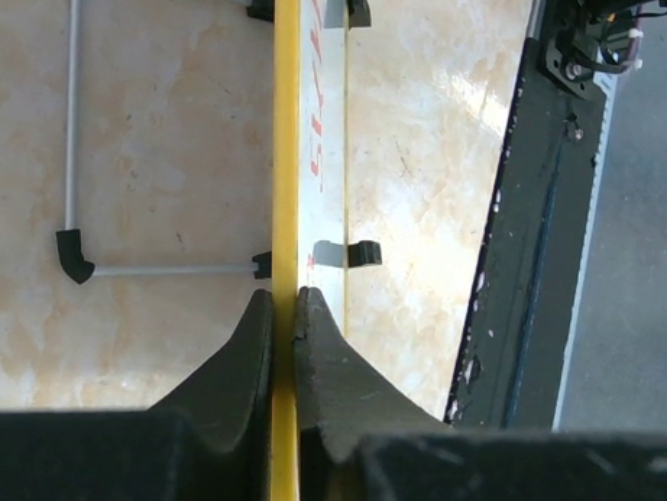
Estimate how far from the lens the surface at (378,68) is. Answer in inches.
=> Around 16.1 in.
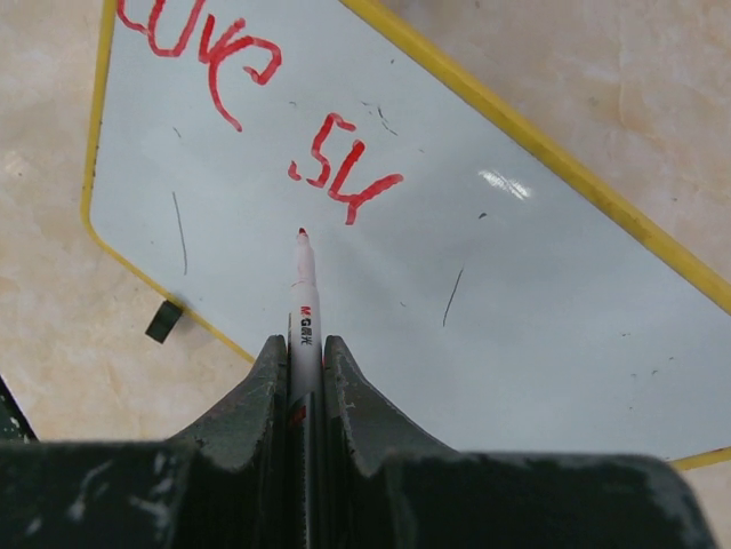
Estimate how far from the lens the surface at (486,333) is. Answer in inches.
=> Around 8.4 in.
